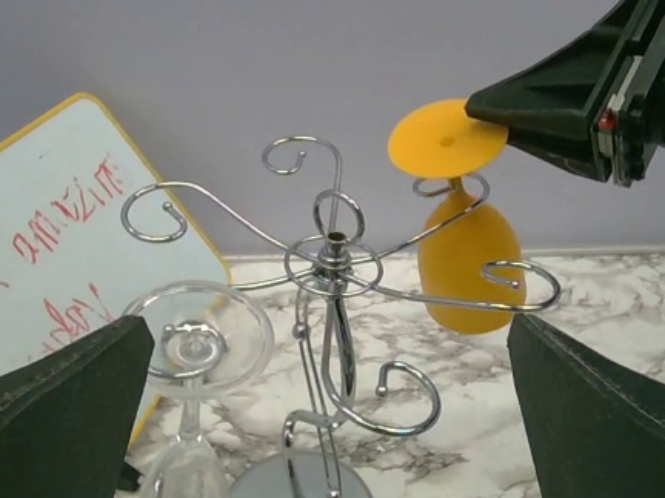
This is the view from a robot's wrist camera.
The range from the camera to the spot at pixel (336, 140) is 30 in.
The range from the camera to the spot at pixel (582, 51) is 13 in.
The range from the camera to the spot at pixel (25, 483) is 4 in.
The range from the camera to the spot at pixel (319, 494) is 22 in.
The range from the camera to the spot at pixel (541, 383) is 5 in.
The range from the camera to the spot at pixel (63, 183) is 24 in.
